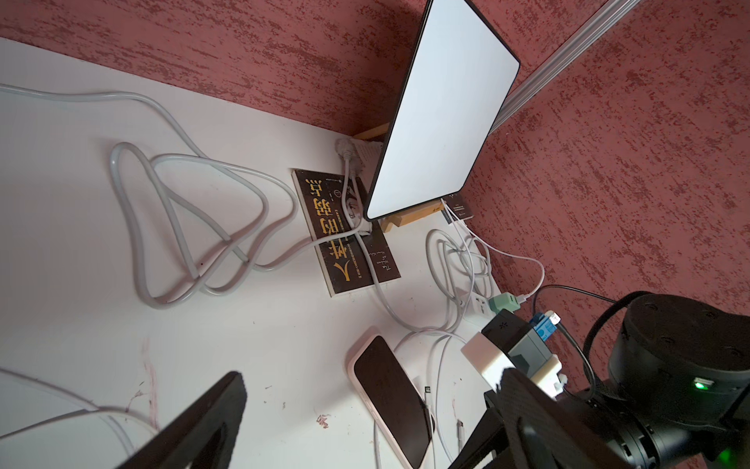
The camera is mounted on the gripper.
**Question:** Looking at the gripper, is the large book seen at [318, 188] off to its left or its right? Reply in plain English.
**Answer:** left

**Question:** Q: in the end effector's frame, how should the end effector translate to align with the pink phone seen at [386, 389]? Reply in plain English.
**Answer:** The move is 0.8 in to the right and 9.6 in down.

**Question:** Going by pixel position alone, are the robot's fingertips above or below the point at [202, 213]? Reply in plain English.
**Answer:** The robot's fingertips appear below the point at [202, 213] in the photo.

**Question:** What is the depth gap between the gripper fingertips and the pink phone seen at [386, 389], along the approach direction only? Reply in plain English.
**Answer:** That'd be 6.4 in.

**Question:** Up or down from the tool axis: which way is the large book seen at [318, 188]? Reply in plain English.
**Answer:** In the gripper's frame, pointing straight at the large book seen at [318, 188] requires the gripper to move down.

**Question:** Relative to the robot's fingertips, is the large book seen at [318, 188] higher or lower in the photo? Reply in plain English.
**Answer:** The large book seen at [318, 188] is higher in the photo.

